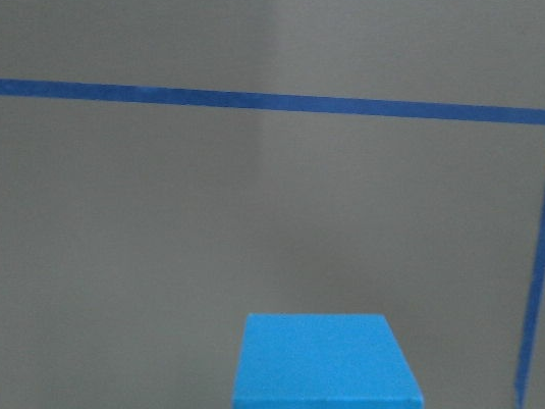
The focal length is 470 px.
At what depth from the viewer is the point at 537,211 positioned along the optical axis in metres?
0.320

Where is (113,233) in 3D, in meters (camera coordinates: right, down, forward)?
(-0.105, 0.019, 0.313)

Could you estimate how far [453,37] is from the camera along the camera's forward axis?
290 mm

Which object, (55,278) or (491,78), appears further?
(55,278)

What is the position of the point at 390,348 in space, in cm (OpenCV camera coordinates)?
(3.6, 4.4, 14.5)

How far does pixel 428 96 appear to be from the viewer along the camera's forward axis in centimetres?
29.9

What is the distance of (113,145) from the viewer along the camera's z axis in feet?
0.981

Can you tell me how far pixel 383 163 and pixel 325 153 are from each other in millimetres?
39

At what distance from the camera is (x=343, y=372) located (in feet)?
0.436

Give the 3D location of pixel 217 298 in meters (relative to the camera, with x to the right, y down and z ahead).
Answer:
(-0.038, 0.065, 0.326)

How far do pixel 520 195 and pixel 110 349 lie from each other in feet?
0.990

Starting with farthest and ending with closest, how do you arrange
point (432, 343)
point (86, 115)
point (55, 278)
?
point (432, 343) > point (55, 278) > point (86, 115)

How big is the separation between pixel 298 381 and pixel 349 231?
197mm

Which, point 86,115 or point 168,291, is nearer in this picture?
point 86,115

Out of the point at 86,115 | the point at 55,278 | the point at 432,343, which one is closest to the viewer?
the point at 86,115

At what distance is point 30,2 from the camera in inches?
10.91

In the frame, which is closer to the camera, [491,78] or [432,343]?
[491,78]

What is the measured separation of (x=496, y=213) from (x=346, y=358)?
22.5cm

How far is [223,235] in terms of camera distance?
1.036 ft

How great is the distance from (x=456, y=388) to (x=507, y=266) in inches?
3.92

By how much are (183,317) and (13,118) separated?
0.169 meters

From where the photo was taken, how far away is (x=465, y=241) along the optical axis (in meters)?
0.323

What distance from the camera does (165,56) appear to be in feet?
0.942
